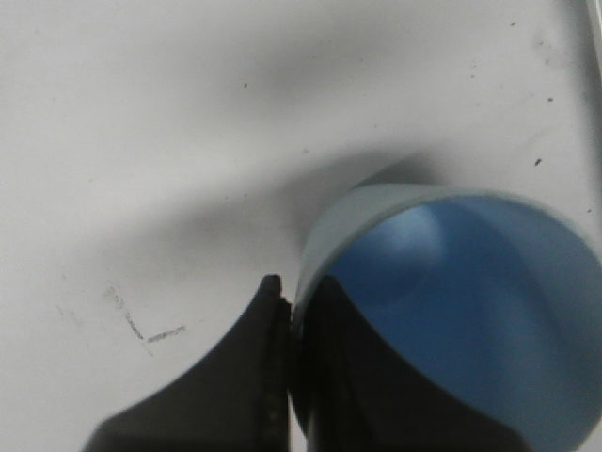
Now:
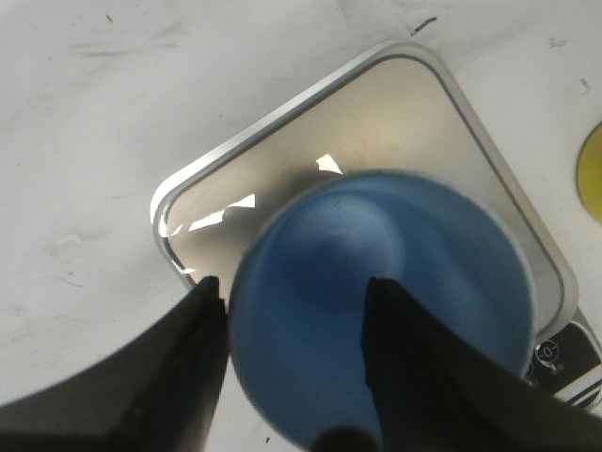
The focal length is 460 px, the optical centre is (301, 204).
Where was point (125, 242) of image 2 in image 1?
out of view
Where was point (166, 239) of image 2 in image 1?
out of view
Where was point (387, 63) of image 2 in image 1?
out of view
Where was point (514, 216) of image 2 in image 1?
out of view
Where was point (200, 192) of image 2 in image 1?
out of view
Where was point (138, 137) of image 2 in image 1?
out of view
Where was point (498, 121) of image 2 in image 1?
out of view
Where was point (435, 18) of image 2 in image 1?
out of view
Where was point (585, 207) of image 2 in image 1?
out of view
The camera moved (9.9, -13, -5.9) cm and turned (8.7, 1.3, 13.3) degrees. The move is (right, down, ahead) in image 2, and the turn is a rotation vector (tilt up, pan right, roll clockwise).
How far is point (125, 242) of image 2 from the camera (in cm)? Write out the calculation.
In image 1: out of view, so can't triangulate
Estimated depth ~ 22.7 cm
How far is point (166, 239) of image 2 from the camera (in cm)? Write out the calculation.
In image 1: out of view, so can't triangulate
Estimated depth ~ 19.2 cm
